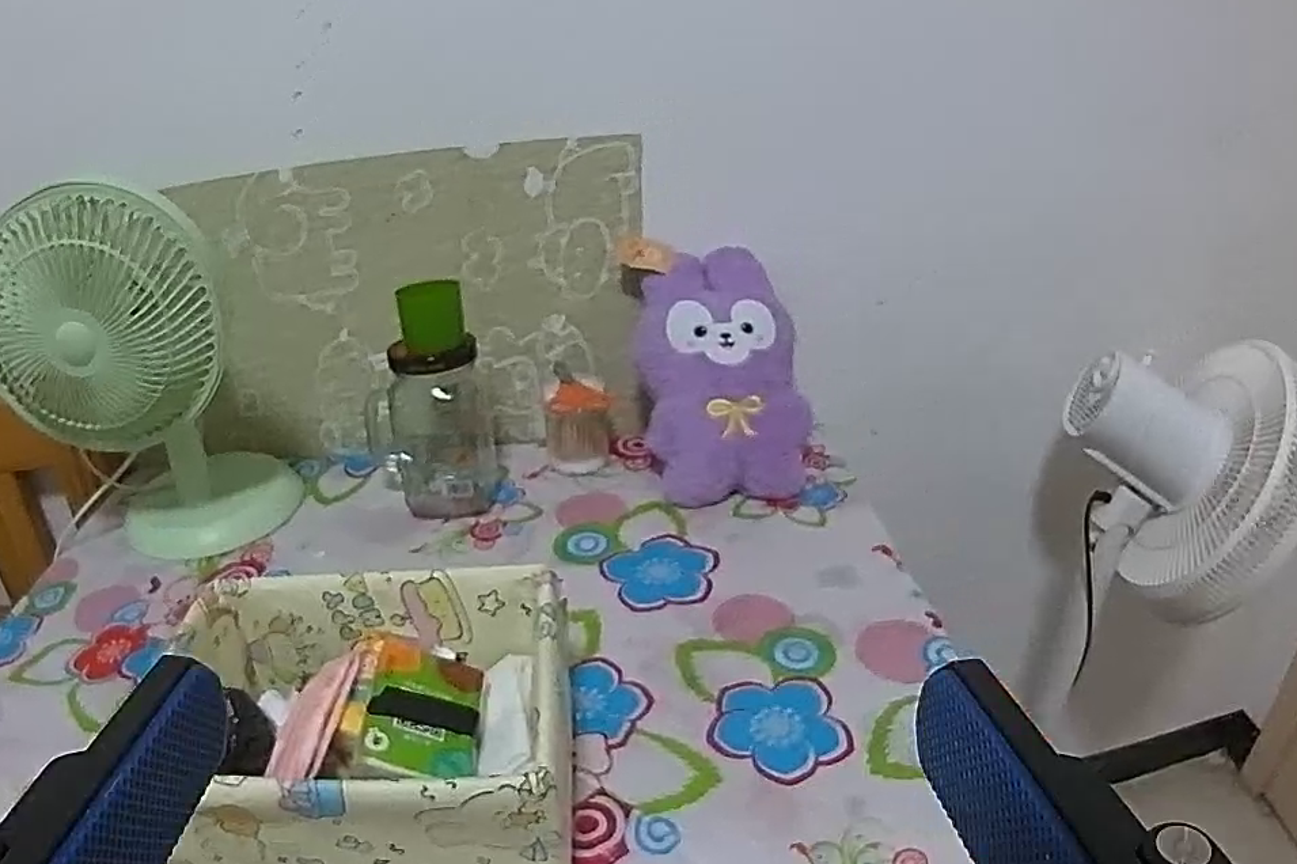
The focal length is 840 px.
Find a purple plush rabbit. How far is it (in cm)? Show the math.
Position in the image: (723, 381)
Opposite edges: (641, 390), (795, 370)
Apparent span = √((795 - 641)² + (390 - 370)²) = 155 px
Physical span ≈ 12.8 cm
Distance from the camera = focal length · physical span / apparent span = 840 · 12.8 / 155 = 69.4 cm
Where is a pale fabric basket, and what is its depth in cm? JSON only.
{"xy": [387, 842], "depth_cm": 30.4}
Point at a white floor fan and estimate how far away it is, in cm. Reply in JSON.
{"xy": [1202, 476], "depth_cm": 60.4}
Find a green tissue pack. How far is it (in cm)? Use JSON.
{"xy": [428, 727], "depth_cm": 35.1}
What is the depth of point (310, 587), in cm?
42.7
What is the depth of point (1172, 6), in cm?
62.0
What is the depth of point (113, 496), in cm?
75.3
